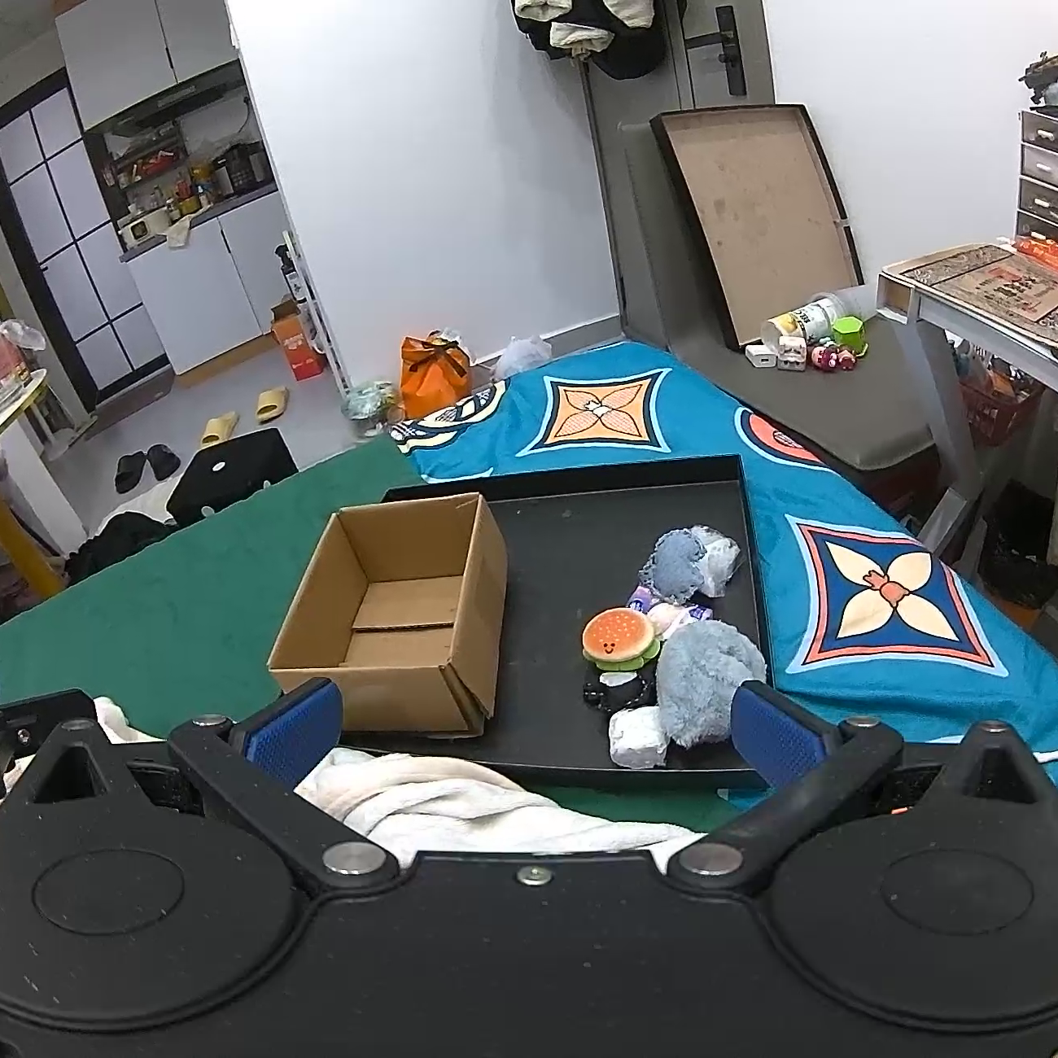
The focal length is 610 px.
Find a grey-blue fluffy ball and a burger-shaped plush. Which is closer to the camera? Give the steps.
Grey-blue fluffy ball: pixel (705, 675), depth: about 38.4 cm
Burger-shaped plush: pixel (618, 637), depth: about 46.0 cm
Depths: 38.4 < 46.0
Answer: grey-blue fluffy ball
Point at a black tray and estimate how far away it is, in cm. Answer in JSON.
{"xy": [598, 522], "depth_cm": 62.9}
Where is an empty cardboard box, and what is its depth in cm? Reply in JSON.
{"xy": [395, 618], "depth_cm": 57.0}
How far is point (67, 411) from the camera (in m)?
2.588
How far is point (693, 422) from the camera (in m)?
0.720
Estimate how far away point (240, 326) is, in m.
2.497
